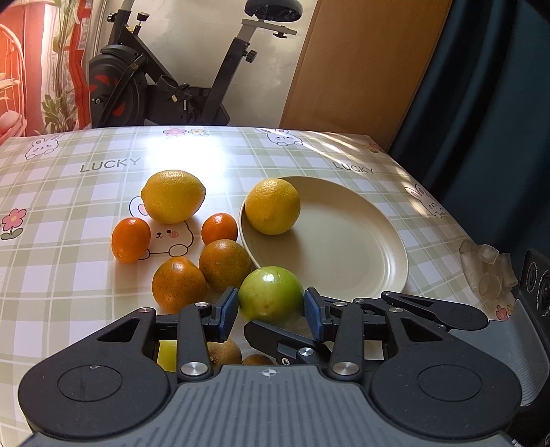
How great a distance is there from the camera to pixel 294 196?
249mm

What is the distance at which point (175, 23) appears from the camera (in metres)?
0.89

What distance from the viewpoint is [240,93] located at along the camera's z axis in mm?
1164

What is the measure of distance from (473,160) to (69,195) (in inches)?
27.09

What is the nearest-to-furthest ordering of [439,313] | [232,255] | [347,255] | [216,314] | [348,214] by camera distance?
[216,314], [439,313], [232,255], [347,255], [348,214]

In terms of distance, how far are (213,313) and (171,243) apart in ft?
0.50

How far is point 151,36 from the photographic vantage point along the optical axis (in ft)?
3.02

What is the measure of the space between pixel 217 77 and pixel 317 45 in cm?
50.0

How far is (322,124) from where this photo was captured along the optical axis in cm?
62.7

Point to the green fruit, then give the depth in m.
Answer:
(271, 296), 0.139 m

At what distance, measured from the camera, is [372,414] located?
0.04m

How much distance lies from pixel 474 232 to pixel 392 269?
0.33m

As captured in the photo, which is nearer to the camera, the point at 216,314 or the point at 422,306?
the point at 216,314

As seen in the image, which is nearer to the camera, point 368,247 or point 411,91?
point 368,247

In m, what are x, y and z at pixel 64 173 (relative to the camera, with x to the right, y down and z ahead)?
(-0.282, -0.081, 0.264)

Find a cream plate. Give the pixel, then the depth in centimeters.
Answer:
(361, 258), 27.8 centimeters

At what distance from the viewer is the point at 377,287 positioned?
0.810 ft

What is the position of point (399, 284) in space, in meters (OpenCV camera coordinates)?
(0.132, 0.053, 0.234)

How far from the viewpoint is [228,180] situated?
329 millimetres

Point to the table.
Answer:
(86, 192)
